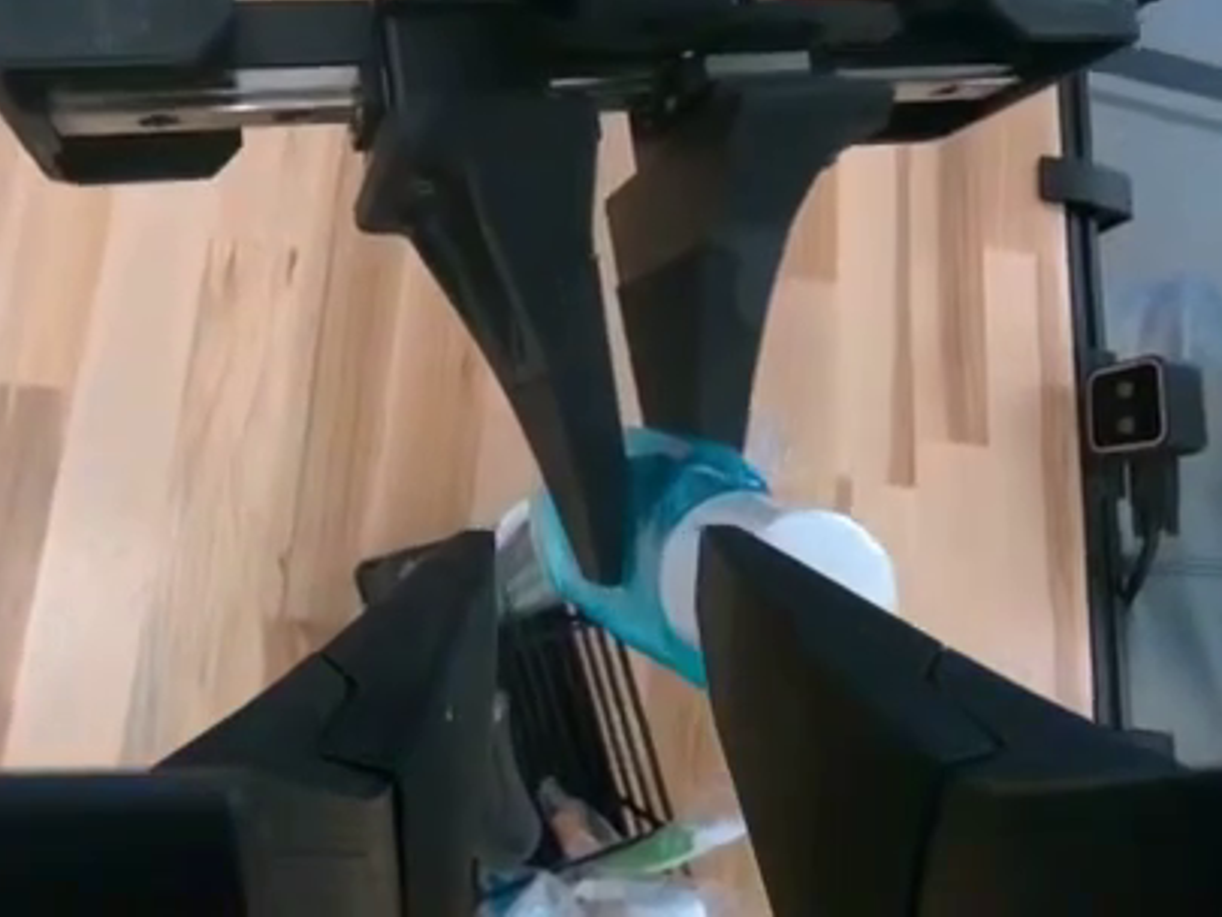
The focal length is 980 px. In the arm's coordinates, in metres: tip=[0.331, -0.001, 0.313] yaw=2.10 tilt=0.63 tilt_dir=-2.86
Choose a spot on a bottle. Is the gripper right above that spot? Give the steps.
Bottle: at (698, 484)
Where the gripper would land: (408, 622)
Error right in the picture ≈ 0.020 m
Error up in the picture ≈ 0.013 m
Picture right, in the arm's axes = (cos(yaw), sin(yaw)) = (cos(2.10), sin(2.10)) = (-0.505, 0.863)
Picture up, in the arm's axes = (-sin(yaw), cos(yaw)) = (-0.863, -0.505)
Move = error right * picture right + error up * picture up = 0.020 * (-0.505, 0.863) + 0.013 * (-0.863, -0.505) = (-0.021, 0.011) m
Goal = tip + move = (0.331, -0.001) + (-0.021, 0.011) = (0.310, 0.010) m
Distance to move = sqrt((-0.021)^2 + 0.011^2) = 0.024 m
Lined up (within 0.02 m)? 0.024 >= 0.02, so no
